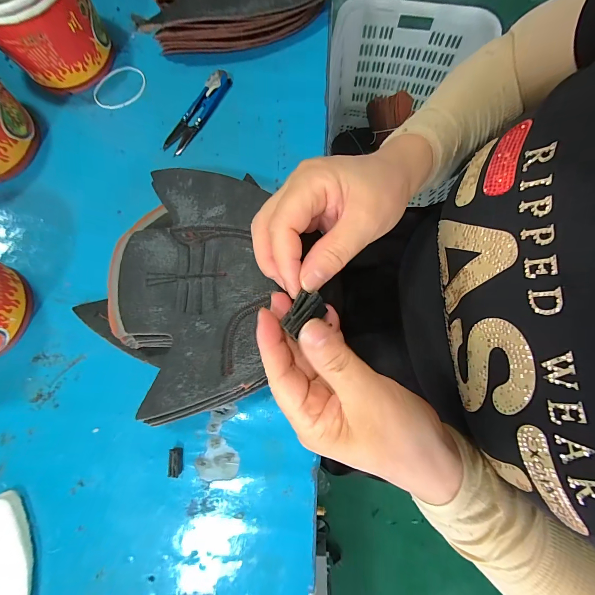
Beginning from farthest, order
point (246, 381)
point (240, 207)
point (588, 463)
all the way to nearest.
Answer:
point (240, 207) > point (246, 381) > point (588, 463)

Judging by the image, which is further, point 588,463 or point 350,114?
point 350,114

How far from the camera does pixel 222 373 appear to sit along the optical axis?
22.1cm

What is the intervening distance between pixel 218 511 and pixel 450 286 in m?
0.251

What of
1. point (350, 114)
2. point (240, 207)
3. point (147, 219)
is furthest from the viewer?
point (350, 114)

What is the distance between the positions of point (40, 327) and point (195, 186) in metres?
0.199

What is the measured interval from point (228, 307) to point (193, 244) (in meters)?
0.063

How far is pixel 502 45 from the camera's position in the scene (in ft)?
0.819

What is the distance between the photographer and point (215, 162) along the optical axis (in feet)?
1.007

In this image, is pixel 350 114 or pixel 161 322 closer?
pixel 161 322

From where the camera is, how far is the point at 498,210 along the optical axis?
0.570ft

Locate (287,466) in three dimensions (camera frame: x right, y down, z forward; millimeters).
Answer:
(-8, 139, 245)

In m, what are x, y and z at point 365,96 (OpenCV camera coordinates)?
(0.269, -0.792, 1.170)

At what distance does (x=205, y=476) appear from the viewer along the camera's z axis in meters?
0.246

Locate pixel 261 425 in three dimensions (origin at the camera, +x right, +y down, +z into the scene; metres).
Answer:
(-0.030, 0.108, 0.250)

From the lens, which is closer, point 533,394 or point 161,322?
point 533,394

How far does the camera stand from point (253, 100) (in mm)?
318

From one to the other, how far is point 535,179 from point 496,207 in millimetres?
21

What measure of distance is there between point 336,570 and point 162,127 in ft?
3.941

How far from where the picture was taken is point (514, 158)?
171mm

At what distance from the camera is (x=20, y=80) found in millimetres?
338

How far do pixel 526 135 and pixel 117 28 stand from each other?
0.449 m

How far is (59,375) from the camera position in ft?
0.880
